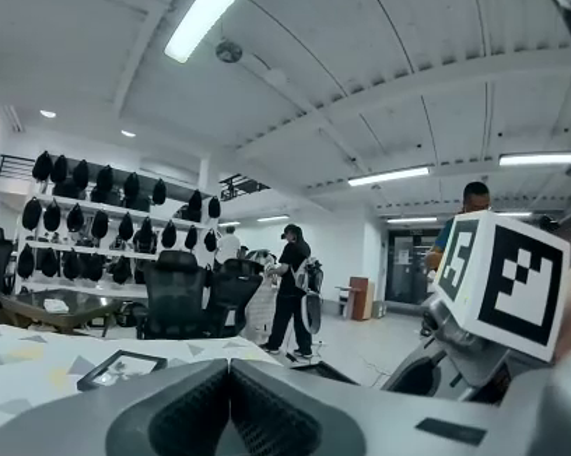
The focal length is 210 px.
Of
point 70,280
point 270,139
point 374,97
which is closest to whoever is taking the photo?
point 70,280

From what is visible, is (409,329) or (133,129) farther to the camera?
(409,329)

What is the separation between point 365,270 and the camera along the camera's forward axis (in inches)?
185.89

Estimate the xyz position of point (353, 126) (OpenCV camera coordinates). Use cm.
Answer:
(89.0, -127.7, 266.5)

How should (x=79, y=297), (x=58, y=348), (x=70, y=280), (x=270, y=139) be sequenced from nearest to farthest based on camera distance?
(x=58, y=348) < (x=79, y=297) < (x=70, y=280) < (x=270, y=139)

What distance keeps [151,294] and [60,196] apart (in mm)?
1245

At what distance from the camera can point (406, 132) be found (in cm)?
264.8

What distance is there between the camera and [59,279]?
1087 mm

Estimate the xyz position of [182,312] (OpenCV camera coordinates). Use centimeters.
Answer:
(-77.2, 65.5, 141.1)

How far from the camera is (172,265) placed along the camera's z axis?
1.44m

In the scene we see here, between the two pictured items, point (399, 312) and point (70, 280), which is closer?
point (70, 280)

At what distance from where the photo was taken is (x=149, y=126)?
7.362 feet

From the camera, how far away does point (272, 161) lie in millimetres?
3660

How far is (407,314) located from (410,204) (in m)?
2.73

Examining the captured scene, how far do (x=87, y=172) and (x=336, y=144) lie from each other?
10.130ft

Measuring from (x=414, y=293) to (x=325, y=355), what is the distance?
12.655ft

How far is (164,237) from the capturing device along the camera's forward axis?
1.85 meters

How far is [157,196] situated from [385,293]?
18.576ft

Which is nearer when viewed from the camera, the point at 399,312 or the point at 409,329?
the point at 409,329

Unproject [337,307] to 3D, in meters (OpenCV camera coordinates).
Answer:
(1.283, 1.811, 4.870)

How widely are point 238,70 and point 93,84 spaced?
5.366 ft

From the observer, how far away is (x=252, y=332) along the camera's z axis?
2.56 meters

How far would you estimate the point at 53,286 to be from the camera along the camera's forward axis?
102.6 centimetres
